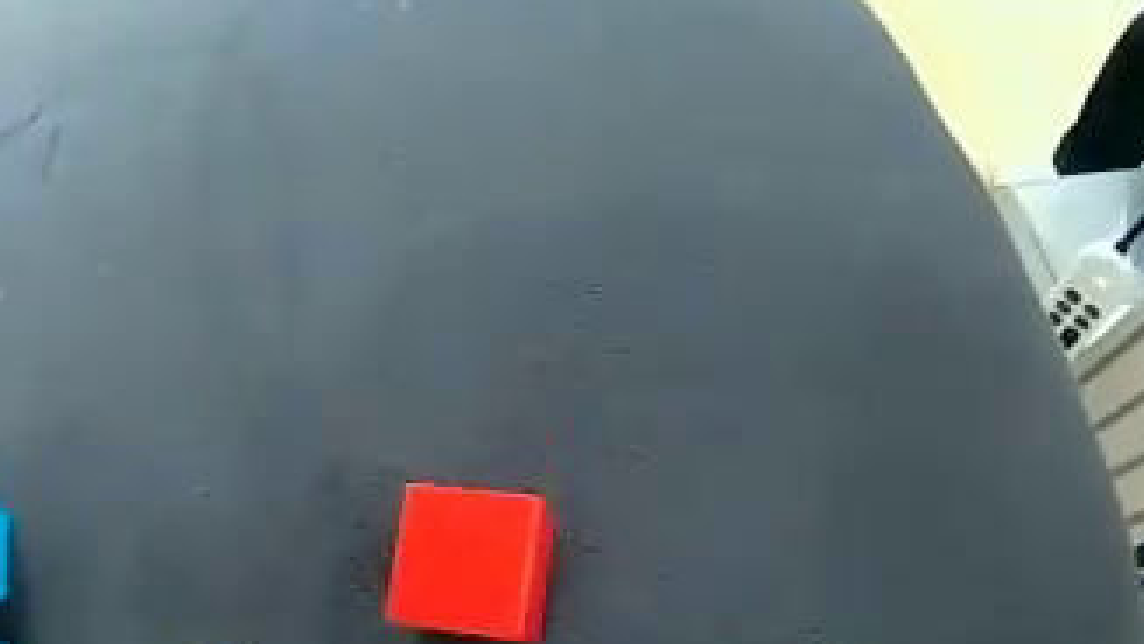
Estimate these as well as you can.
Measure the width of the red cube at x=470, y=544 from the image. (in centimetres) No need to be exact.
About 3 cm.
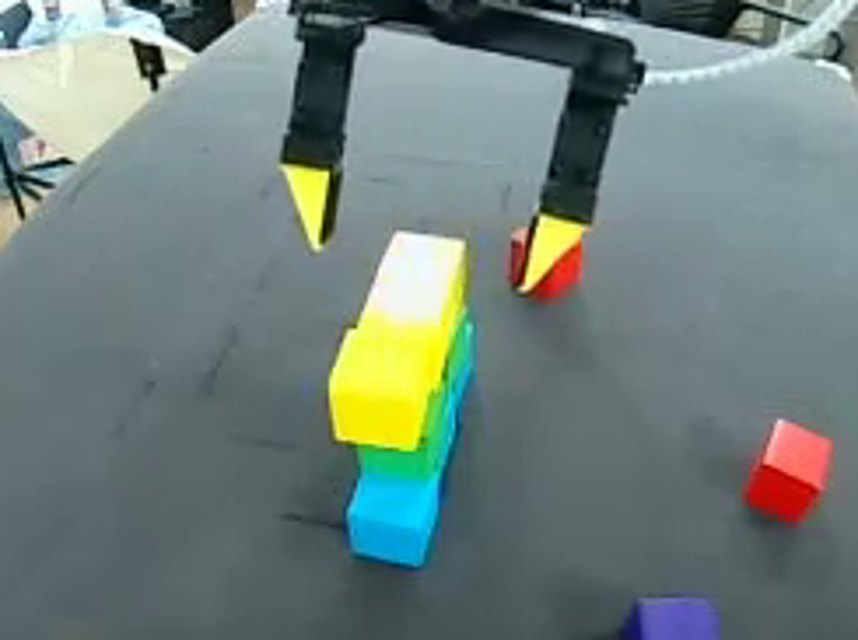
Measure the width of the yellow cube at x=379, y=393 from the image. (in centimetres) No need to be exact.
About 3 cm.
